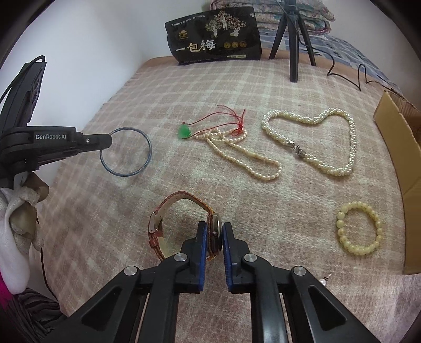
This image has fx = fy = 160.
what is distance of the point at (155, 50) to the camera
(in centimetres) About 45.2 cm.
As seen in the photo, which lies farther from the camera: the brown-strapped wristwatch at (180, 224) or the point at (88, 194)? The point at (88, 194).
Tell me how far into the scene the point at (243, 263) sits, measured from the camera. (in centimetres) About 7.1 cm.
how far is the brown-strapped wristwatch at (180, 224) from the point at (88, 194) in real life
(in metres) About 0.174 m.
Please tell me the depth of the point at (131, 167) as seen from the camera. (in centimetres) About 20.1 cm.
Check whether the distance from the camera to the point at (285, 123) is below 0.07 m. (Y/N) N.
